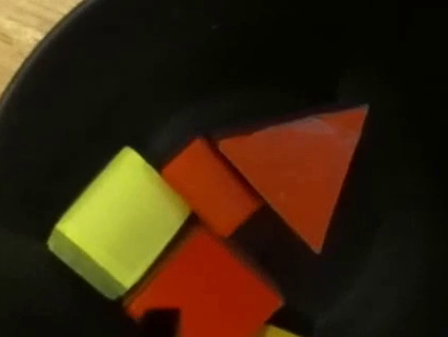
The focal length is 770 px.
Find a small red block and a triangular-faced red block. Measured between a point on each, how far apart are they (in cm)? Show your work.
Small red block: at (210, 184), depth ≈ 22.8 cm
Triangular-faced red block: at (301, 171), depth ≈ 22.8 cm
Gap in the image plane ≈ 2.7 cm
Depth gap = 22.8 - 22.8 = 0.0 cm
Total distance = √(gap in the image plane² + depth gap²) = √(2.7² + 0.0²) = 2.7 cm
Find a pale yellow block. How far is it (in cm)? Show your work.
Pixel: (121, 221)
Edge pixels: (77, 274), (162, 178)
Size in pixels = √((162 - 77)² + (274 - 178)²) = 128 px
True size ≈ 4.0 cm
Depth = focal length · true size / size in pixels = 770 · 4.0 / 128 = 24.1 cm
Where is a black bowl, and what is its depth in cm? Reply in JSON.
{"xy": [443, 131], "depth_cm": 25.2}
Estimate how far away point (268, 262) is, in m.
0.28
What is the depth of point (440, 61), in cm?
23.1
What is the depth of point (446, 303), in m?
0.27
